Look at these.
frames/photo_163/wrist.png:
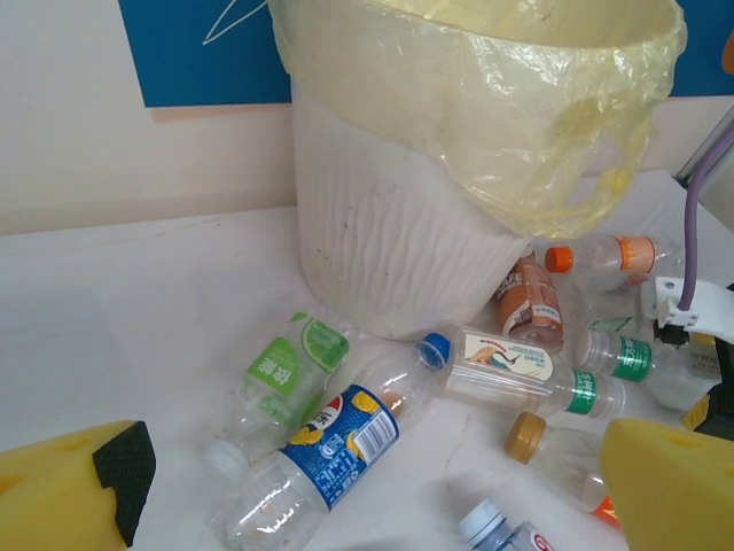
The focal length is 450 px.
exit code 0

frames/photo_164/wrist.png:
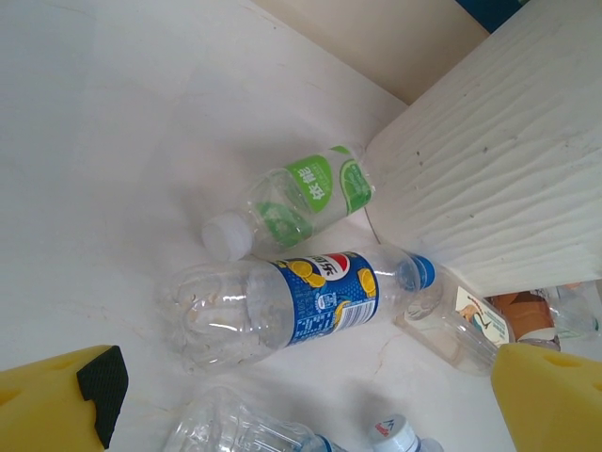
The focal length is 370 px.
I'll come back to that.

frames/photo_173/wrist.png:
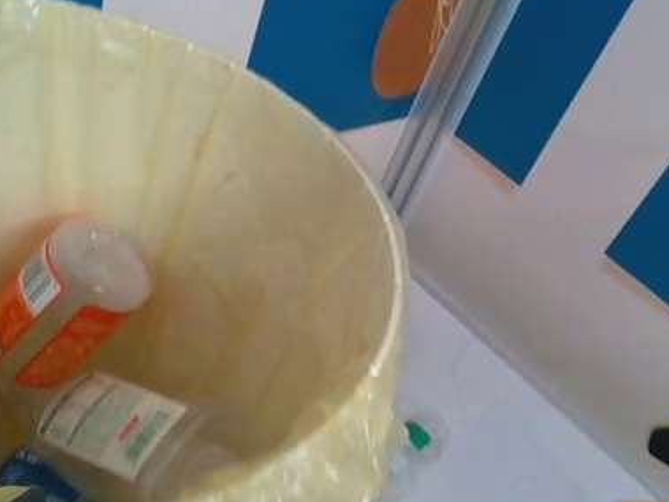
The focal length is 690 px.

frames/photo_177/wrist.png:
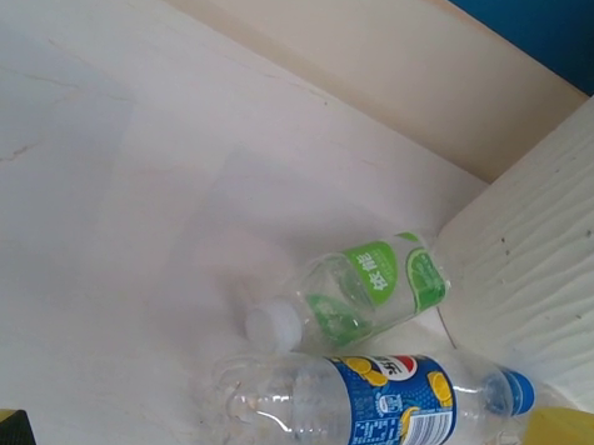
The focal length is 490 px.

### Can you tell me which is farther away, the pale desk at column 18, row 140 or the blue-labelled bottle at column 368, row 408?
the pale desk

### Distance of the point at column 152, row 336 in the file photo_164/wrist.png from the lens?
22.3 centimeters

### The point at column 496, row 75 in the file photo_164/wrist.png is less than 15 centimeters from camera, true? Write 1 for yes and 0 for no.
0

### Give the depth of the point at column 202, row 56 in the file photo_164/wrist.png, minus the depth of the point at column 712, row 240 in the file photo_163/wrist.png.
-29.9 centimeters

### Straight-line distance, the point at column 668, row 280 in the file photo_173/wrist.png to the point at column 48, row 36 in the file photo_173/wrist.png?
55.5 centimeters

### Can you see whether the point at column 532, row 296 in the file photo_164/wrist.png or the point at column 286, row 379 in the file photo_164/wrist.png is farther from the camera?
the point at column 532, row 296 in the file photo_164/wrist.png

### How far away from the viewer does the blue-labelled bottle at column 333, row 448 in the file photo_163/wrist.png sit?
31.2 centimeters

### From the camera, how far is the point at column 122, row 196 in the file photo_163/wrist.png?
48.4 centimeters

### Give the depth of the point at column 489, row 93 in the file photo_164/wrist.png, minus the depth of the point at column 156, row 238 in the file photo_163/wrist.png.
-21.9 centimeters

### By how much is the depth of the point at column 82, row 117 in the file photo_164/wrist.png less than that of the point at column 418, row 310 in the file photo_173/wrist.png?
46.6 centimeters

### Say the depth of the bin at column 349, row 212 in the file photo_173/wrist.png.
29.7 centimeters

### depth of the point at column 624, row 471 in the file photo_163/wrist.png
8.6 centimeters

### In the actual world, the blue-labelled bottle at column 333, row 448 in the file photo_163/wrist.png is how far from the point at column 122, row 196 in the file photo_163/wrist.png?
36.0 centimeters

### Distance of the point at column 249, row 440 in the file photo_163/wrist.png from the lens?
32.4 centimeters

